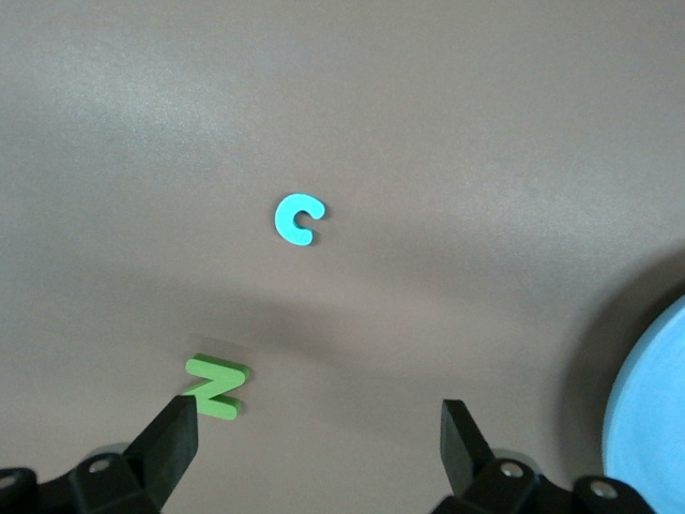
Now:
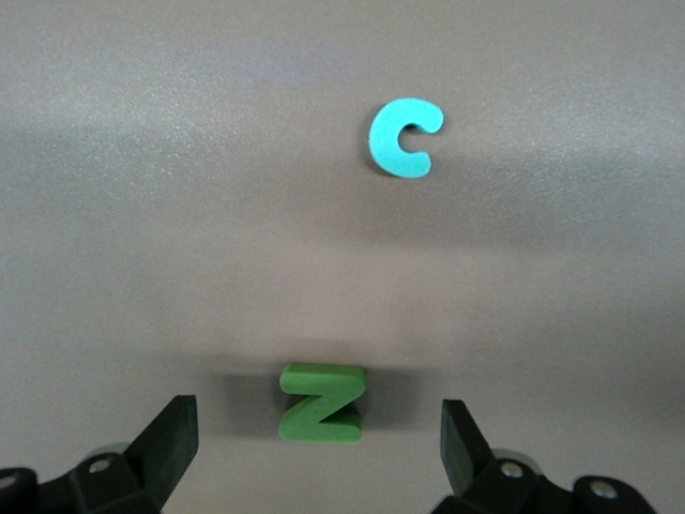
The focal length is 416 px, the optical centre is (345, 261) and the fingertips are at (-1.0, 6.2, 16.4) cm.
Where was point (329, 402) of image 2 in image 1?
[217, 386]
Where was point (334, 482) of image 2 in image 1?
[212, 447]
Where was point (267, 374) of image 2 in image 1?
[177, 358]
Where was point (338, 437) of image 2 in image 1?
[220, 412]
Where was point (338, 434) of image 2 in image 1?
[220, 410]
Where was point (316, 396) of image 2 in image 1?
[209, 380]
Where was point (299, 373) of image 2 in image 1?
[201, 361]
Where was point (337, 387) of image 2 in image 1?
[226, 376]
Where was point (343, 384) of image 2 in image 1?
[230, 375]
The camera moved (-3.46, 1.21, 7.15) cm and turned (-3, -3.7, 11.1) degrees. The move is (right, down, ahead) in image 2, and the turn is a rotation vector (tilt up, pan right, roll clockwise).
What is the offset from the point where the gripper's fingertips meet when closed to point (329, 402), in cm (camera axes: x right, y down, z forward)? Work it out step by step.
Same point in image 1: (217, 386)
Lens distortion: small
With the camera's turn undone = (217, 386) rotated by (3, 3.7, -11.1) degrees = (271, 380)
Disparity in x = 271 − 329 = -58 px
Pixels from centre = 271 − 345 = -74 px
Depth = (focal length × move right − pixels from centre × move ahead) / disparity = (416 × (-3.46) − (-74) × 7.15) / (-58) = (-1439.36 − (-529.1)) / (-58) = -910.26 / (-58) = 15.7 cm
Right of the camera = (x − centre x) × depth / focal length = (329 − 345) × 15.7 / 416 = -0.6 cm
Down from the camera = (y − centre y) × depth / focal length = (402 − 261) × 15.7 / 416 = 5.3 cm
From the fingertips = (right, down, depth) − fingertips = (-0.6, 5.3, 15.7) − (-1.0, 6.2, 16.4) = (0.4, -0.9, -0.7) cm
Between the fingers? yes
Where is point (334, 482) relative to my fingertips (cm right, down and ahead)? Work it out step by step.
Same point in image 1: (212, 447)
Lens distortion: small
With the camera's turn undone = (212, 447) rotated by (3, 3.7, -11.1) degrees = (278, 438)
Disparity in x = 278 − 334 = -56 px
Pixels from centre = 278 − 345 = -67 px
Depth = (focal length × move right − pixels from centre × move ahead) / disparity = (416 × (-3.46) − (-67) × 7.15) / (-56) = (-1439.36 − (-479.05)) / (-56) = -960.31 / (-56) = 17.1 cm
Right of the camera = (x − centre x) × depth / focal length = (334 − 345) × 17.1 / 416 = -0.5 cm
Down from the camera = (y − centre y) × depth / focal length = (482 − 261) × 17.1 / 416 = 9.1 cm
From the fingertips = (right, down, depth) − fingertips = (-0.5, 9.1, 17.1) − (-1.0, 6.2, 16.4) = (0.5, 2.9, 0.7) cm
Between the fingers? no
